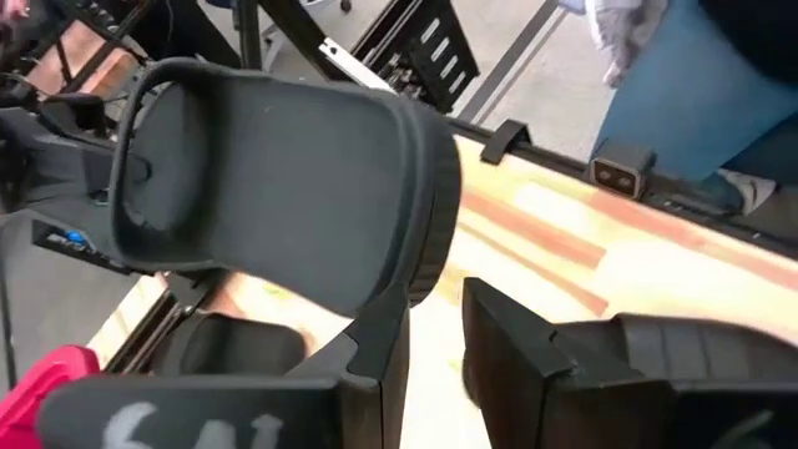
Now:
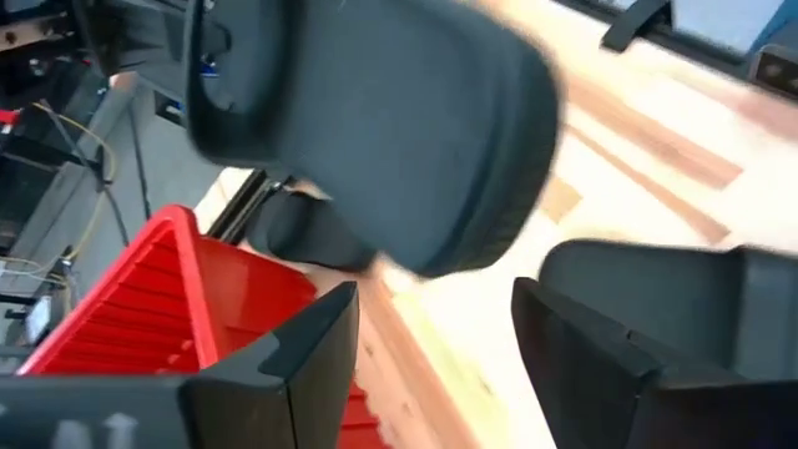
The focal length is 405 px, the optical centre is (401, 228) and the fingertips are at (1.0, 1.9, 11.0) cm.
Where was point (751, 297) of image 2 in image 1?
[632, 354]
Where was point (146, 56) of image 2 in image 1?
[57, 190]
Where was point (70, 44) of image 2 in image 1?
out of view
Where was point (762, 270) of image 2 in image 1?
[635, 330]
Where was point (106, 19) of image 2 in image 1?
[17, 158]
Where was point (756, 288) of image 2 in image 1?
[634, 346]
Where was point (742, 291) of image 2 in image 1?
[627, 351]
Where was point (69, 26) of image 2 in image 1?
out of view
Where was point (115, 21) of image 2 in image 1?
[25, 161]
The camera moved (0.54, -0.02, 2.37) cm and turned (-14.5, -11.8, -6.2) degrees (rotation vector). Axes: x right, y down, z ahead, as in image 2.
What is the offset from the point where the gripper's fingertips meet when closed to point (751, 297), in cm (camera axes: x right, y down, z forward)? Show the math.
Match in image 1: (632, 354)
Lens distortion: small, but there's too little parallax to triangulate reliably
Depth ≈ 24.0 cm
Right of the camera ≈ 21.0 cm
Down from the camera ≈ 4.1 cm
From the fingertips = (right, down, depth) - fingertips = (21.0, 4.1, 24.0) - (1.0, 1.9, 11.0) = (20.0, 2.2, 13.0) cm
Would the fingertips close on that exact spot? no
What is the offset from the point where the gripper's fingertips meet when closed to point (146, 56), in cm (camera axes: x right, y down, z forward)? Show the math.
Match in image 1: (57, 190)
Lens distortion: small
With the camera's turn undone = (57, 190) rotated by (14.5, 11.8, 6.2) degrees = (175, 64)
Shift in x = 175 - 146 = 29 px
Pixels from centre = 175 - 401 = -226 px
Depth = (focal length · move right - pixels from centre · move ahead) / shift = (405 · 0.54 - (-226) · 2.37) / 29 = (218.7 - (-535.62)) / 29 = 754.32 / 29 = 26.0 cm
Right of the camera ≈ -16.6 cm
Down from the camera ≈ -11.2 cm
From the fingertips = (right, down, depth) - fingertips = (-16.6, -11.2, 26.0) - (1.0, 1.9, 11.0) = (-17.6, -13.1, 15.0) cm
Would the fingertips close on that exact spot? no
